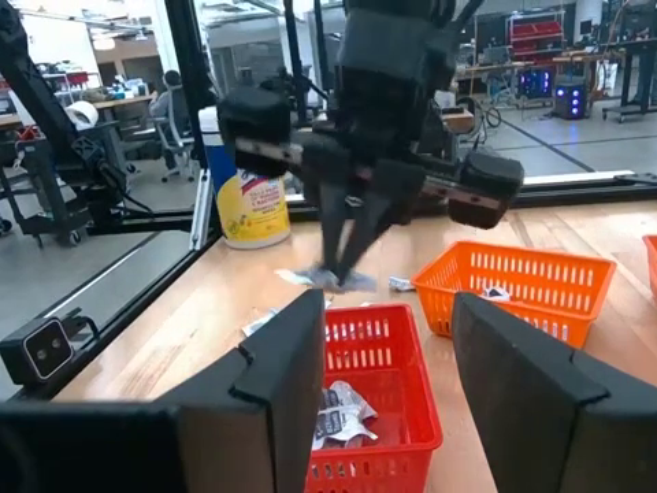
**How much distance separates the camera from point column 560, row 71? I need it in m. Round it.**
4.11 meters.

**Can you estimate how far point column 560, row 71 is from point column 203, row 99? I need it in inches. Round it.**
roughly 172 inches

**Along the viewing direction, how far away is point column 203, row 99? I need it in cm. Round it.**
It's about 76 centimeters away.

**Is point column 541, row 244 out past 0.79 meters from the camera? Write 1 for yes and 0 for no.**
0

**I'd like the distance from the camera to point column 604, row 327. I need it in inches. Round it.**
16 inches, roughly.

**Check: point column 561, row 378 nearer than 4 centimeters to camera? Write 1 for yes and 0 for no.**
0

